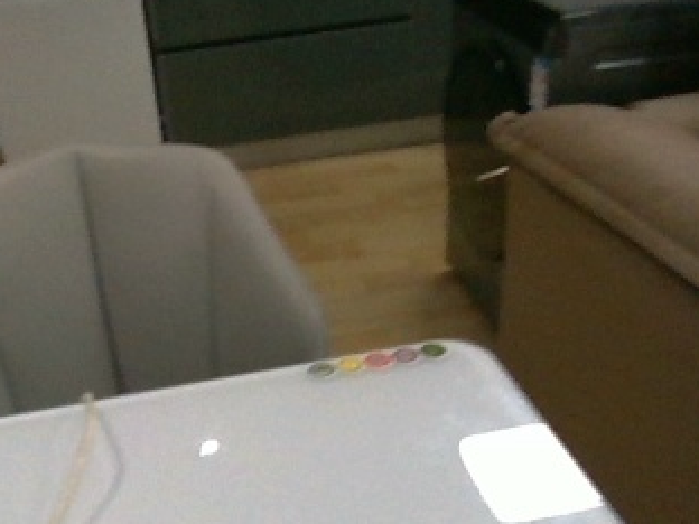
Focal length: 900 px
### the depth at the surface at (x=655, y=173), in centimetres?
143.3

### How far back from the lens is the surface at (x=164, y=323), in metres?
0.999

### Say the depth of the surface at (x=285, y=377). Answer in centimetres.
84.9

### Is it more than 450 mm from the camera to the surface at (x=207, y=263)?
yes

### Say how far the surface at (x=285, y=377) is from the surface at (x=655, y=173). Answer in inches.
32.2

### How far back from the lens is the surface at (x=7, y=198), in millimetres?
954

